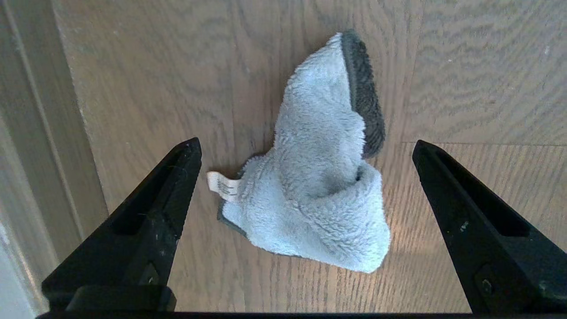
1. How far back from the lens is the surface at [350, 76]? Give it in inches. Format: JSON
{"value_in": 7}
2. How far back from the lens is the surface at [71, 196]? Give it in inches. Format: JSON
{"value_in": 8}
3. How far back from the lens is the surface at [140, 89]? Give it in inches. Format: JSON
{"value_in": 9}
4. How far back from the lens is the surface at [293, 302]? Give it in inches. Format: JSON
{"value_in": 11}
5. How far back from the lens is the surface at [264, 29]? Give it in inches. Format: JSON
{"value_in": 8}
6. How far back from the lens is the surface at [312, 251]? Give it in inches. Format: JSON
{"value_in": 8}
